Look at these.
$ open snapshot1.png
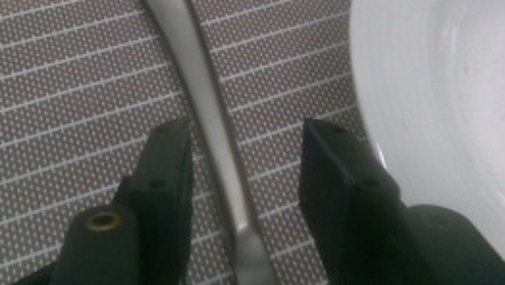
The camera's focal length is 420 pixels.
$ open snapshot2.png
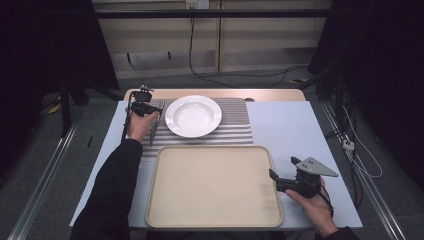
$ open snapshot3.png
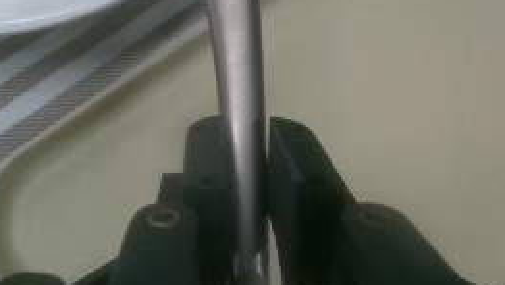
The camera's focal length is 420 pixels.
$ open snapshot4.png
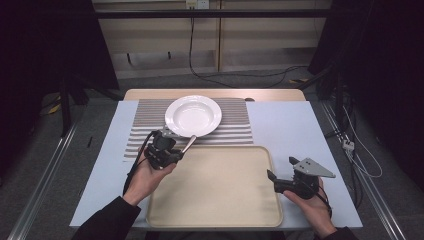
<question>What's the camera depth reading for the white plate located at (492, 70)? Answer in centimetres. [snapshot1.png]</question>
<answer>16</answer>
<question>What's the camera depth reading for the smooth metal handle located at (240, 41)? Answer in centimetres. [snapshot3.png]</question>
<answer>10</answer>
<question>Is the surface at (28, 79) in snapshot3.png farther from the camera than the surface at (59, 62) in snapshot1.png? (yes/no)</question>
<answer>Yes.</answer>
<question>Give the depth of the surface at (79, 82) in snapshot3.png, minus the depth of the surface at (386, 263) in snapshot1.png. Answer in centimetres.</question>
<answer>12</answer>
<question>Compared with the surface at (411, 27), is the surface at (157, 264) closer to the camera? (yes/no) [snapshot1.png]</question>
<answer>Yes.</answer>
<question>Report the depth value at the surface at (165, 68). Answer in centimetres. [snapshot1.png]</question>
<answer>15</answer>
